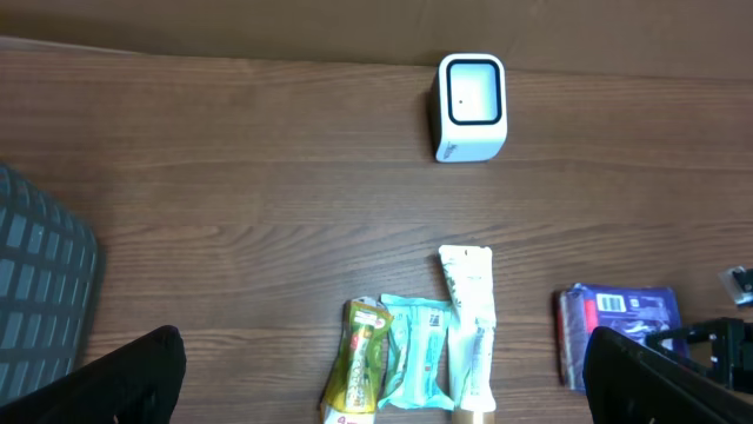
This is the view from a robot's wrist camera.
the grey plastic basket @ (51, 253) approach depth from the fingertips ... 212mm
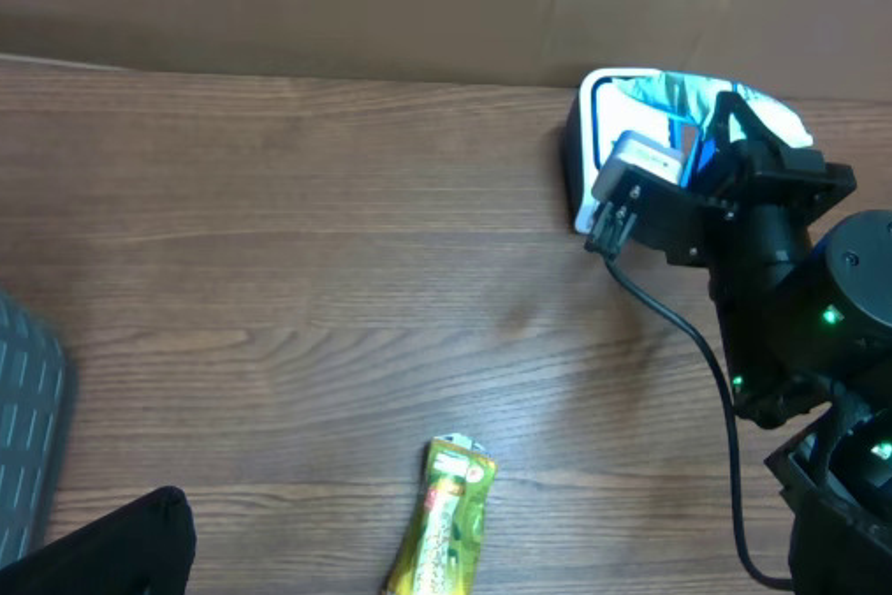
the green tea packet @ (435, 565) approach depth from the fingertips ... 205mm
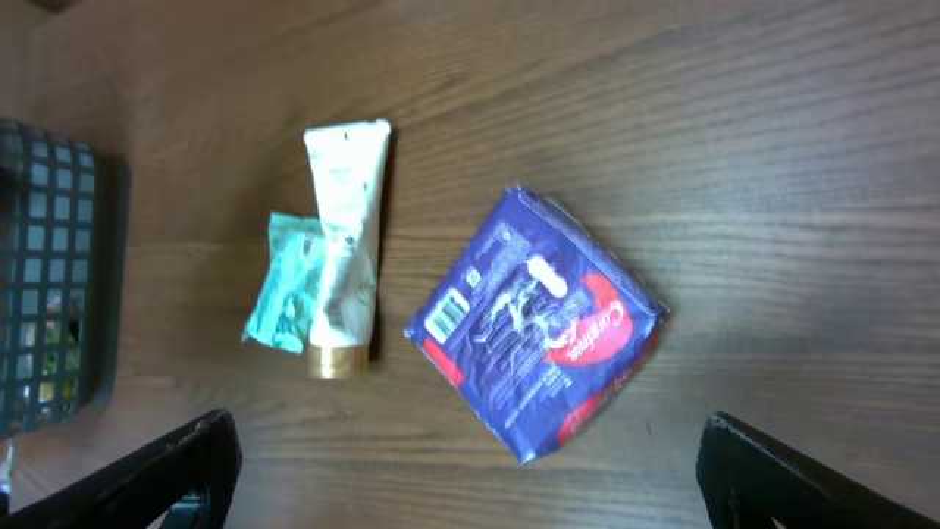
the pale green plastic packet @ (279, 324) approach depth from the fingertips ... 277mm
